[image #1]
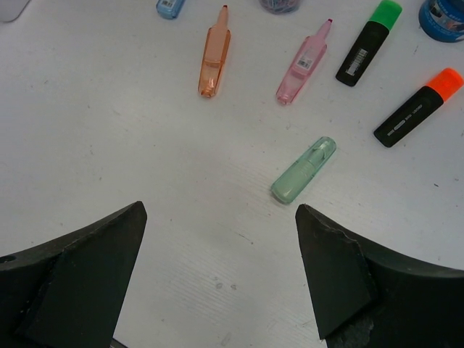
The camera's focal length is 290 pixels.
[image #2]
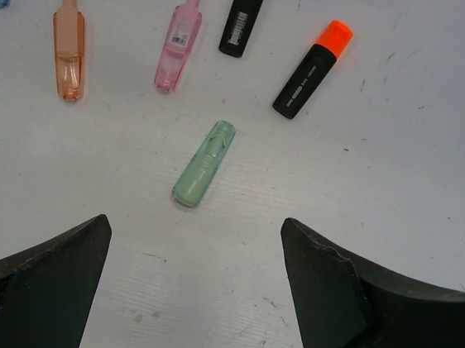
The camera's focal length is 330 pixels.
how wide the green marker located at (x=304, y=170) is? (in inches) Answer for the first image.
1.0 in
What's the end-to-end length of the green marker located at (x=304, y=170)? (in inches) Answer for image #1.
3.4 in
